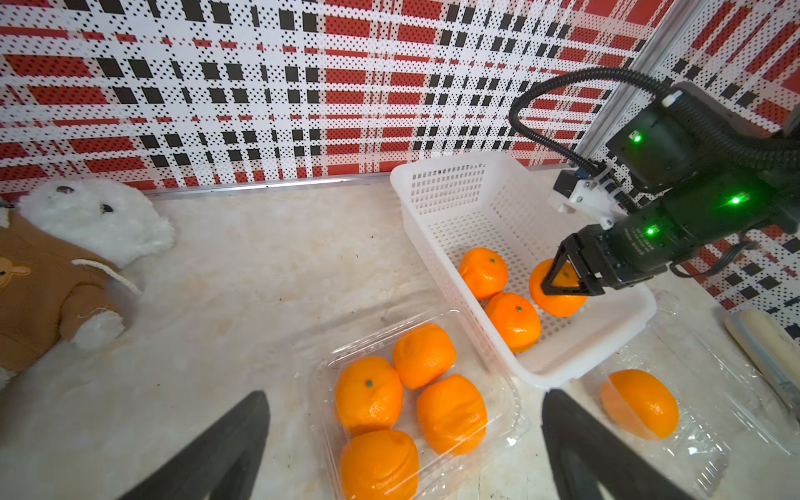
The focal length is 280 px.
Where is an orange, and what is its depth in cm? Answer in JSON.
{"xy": [451, 408], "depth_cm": 29.3}
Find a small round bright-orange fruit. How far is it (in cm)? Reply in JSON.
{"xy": [368, 393], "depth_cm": 28.5}
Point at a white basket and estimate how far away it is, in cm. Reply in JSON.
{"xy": [473, 200], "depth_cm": 57.7}
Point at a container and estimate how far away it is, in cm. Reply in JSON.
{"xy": [446, 471], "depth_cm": 30.6}
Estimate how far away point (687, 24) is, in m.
0.58
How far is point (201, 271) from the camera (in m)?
0.39
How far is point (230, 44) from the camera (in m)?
0.39
